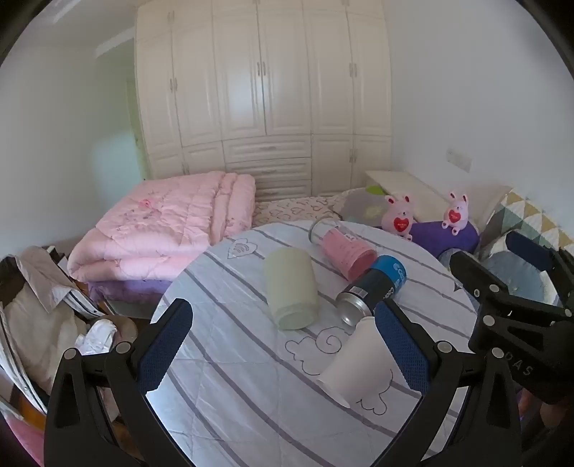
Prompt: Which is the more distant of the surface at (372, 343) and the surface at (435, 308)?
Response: The surface at (435, 308).

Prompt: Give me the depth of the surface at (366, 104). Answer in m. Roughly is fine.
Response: About 1.6 m.

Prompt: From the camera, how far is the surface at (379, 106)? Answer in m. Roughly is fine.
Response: About 1.6 m.

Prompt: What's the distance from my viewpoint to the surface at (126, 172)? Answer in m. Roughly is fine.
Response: About 2.5 m.

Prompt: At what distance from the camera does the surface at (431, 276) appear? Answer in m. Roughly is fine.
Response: About 0.3 m.

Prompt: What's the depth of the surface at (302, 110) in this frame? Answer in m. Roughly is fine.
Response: About 1.7 m.

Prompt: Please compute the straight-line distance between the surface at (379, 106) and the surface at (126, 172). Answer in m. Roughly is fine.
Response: About 3.2 m.

